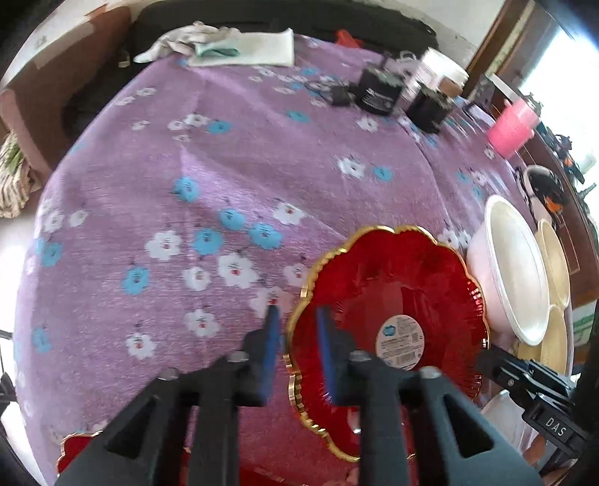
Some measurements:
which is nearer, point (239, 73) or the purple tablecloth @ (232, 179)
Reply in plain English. That's the purple tablecloth @ (232, 179).
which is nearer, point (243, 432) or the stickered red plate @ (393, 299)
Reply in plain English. That's point (243, 432).
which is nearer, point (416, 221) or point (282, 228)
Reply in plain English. That's point (282, 228).
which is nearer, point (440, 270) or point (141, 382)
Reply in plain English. That's point (141, 382).
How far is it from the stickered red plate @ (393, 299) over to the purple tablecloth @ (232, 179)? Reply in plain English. Close to 147 millimetres.
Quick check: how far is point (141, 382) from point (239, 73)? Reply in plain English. That's roughly 368 millimetres.
